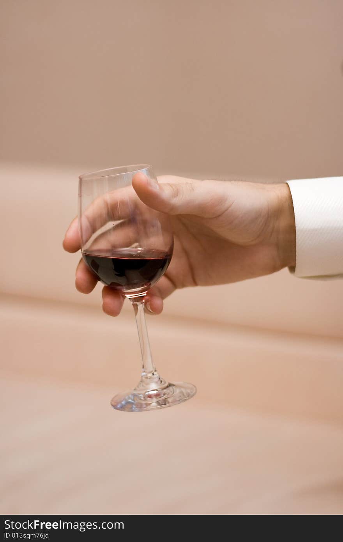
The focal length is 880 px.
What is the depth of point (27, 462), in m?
0.82
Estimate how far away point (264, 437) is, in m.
0.88
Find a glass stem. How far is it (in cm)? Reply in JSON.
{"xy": [144, 345], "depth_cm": 64.4}
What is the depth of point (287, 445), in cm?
85.7
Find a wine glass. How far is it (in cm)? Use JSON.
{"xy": [128, 266], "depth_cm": 62.8}
